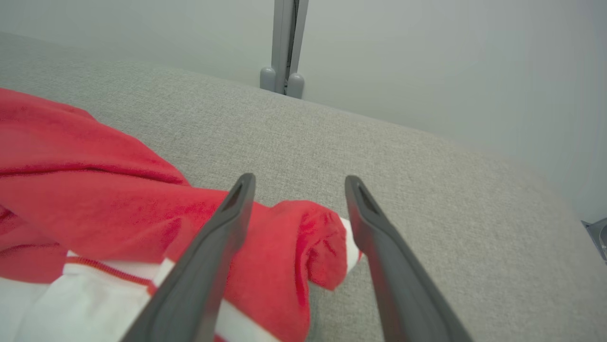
(1) From where this photo was taken, how far away is the point at [477, 174]?
Solution: 25.5cm
(2) How far off is the point at [346, 90] from the point at [80, 81]?
Solution: 47.0cm
(3) What's the range from the camera to the point at [342, 299]?
Solution: 14.8cm
